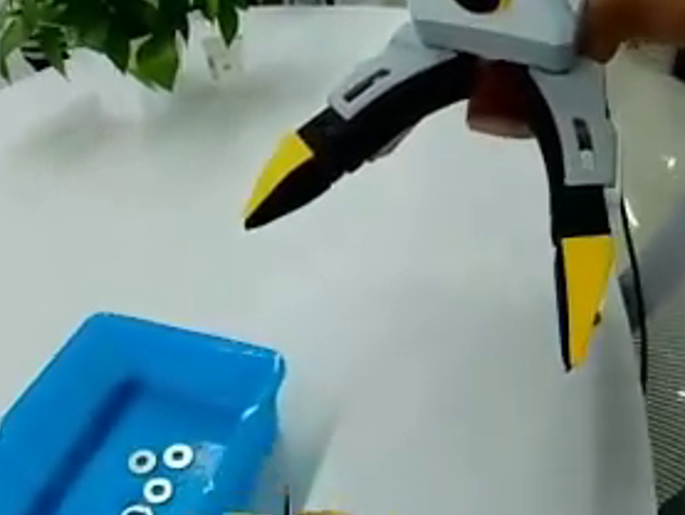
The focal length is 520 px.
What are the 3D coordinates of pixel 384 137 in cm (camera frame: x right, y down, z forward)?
(2.1, -5.8, 24.9)

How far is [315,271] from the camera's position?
1.321 feet

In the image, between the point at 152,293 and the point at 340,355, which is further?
the point at 152,293

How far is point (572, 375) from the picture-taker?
0.31m

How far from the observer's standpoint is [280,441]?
27.3 cm

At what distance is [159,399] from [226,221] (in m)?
0.21

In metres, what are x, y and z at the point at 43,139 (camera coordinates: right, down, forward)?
(-0.443, -0.182, 0.679)

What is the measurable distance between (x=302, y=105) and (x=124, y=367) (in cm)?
53.9

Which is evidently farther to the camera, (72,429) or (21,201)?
(21,201)

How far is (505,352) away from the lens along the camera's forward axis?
33.0cm

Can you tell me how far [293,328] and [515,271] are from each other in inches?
7.28

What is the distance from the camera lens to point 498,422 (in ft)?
0.93

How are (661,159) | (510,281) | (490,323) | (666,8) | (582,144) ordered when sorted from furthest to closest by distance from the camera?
(661,159) → (510,281) → (490,323) → (666,8) → (582,144)

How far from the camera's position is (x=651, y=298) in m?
0.37

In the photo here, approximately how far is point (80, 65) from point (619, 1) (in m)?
1.24

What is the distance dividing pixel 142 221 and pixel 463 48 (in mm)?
350

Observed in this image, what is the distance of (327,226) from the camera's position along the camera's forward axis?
0.46m

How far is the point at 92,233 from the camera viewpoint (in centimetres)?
45.1

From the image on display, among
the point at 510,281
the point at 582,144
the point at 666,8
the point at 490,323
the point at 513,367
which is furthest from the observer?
the point at 510,281

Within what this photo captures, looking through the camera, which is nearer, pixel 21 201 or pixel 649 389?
pixel 649 389

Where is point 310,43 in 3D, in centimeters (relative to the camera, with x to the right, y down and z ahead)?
(-6.5, -49.2, 113.4)

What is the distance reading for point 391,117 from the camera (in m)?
0.24

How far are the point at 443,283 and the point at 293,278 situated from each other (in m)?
0.11
